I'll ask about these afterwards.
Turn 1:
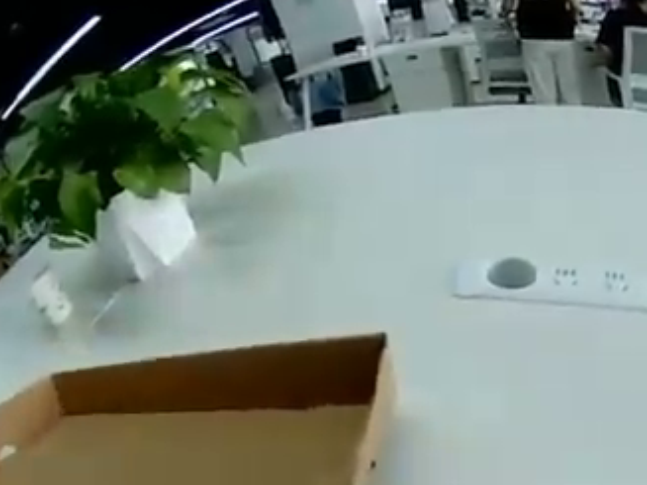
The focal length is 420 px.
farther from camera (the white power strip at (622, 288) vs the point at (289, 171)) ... point at (289, 171)
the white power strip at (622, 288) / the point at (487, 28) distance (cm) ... 275.7
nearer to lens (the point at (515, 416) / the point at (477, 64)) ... point at (515, 416)
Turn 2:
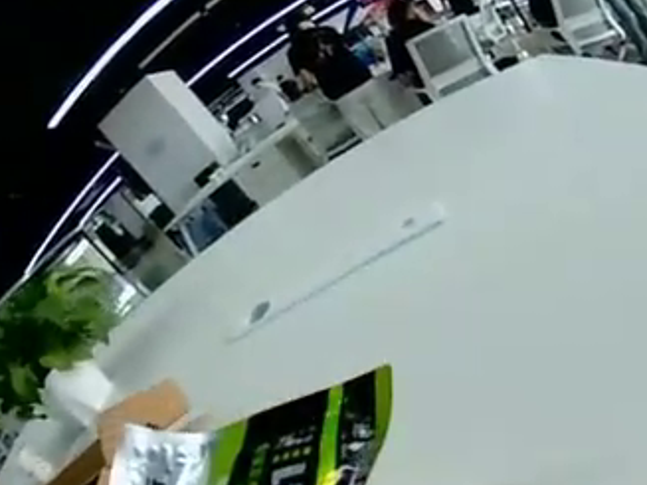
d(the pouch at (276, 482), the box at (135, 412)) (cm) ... 22.7
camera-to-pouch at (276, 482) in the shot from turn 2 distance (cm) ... 13.0
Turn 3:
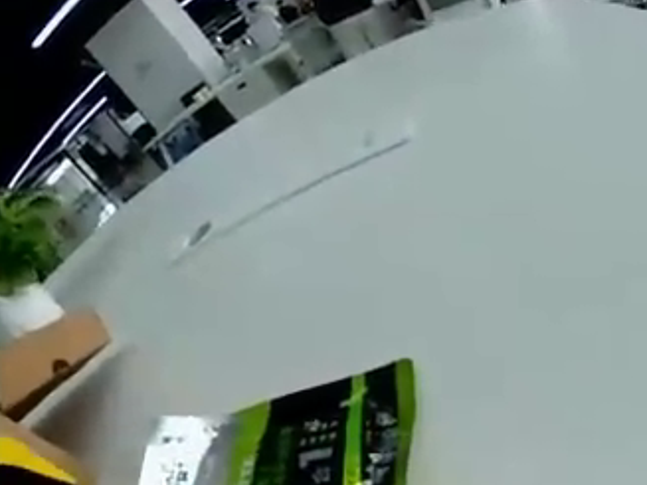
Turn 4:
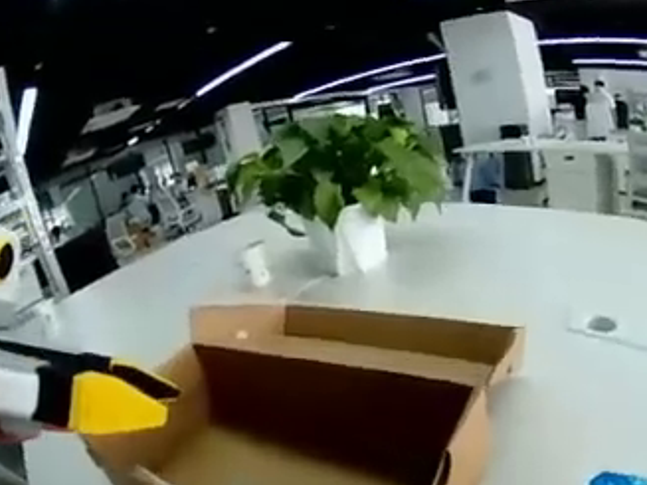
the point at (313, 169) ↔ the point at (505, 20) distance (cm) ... 532.0
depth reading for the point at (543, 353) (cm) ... 39.4
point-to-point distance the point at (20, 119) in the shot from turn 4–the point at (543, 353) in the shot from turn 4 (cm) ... 518.1
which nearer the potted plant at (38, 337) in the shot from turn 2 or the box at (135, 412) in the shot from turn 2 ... box
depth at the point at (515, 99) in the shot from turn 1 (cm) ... 255.1
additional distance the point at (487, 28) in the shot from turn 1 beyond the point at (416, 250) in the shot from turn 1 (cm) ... 201.8
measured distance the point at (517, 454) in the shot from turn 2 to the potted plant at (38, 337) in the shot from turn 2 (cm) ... 73.4
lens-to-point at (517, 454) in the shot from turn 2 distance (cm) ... 16.8
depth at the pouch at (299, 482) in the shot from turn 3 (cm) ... 14.7
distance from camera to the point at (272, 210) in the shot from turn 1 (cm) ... 58.8
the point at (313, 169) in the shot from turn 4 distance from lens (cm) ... 66.5
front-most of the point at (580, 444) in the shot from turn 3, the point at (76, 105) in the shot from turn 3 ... point at (580, 444) in the shot from turn 3
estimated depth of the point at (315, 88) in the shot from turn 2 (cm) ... 285.3
